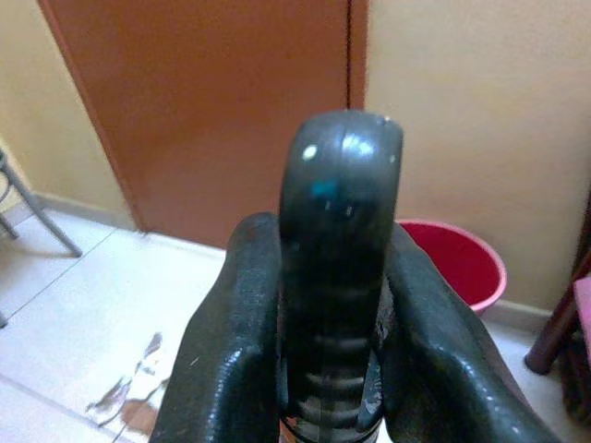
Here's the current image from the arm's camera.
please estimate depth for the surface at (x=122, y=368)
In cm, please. 95.8 centimeters from the camera.
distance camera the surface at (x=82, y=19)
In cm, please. The depth is 93.9 centimeters.
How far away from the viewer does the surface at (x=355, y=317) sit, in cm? Around 6.0 centimeters.
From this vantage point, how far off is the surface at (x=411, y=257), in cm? Around 7.1 centimeters.
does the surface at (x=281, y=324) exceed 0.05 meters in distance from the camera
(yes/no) Yes.
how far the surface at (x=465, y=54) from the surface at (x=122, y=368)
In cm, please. 103.4 centimeters or so.
